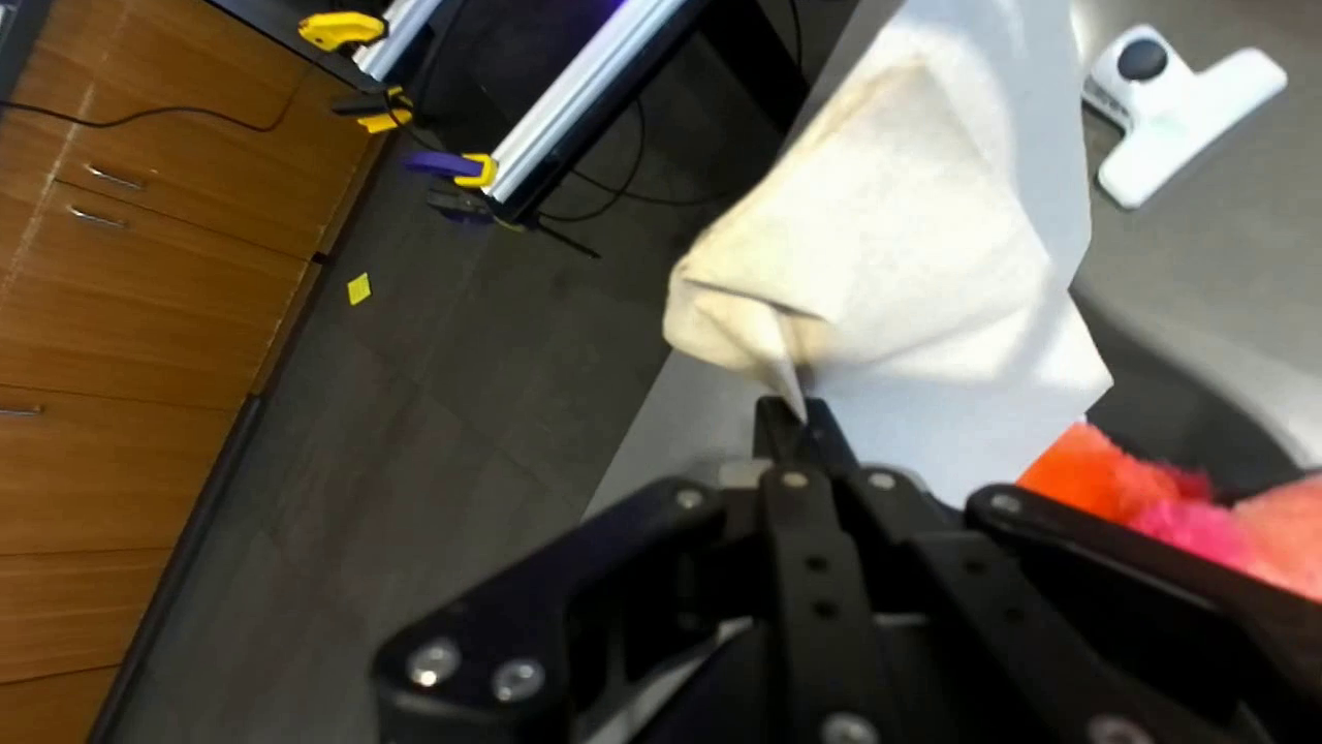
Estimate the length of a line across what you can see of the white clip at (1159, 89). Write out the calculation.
Physical size ≈ 7.0 cm
Edge pixels: (1116, 37), (1206, 146)
Apparent size = √((1206 - 1116)² + (146 - 37)²) = 141 px
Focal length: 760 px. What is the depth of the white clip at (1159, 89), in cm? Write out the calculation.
Distance = focal length · physical size / apparent size = 760 · 7.0 / 141 = 37.7 cm
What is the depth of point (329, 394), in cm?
213.3
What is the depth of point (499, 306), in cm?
185.6
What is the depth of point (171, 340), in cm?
202.0
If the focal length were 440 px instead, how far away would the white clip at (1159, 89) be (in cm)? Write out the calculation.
Distance = focal length · physical size / apparent size = 440 · 7.0 / 141 = 21.8 cm
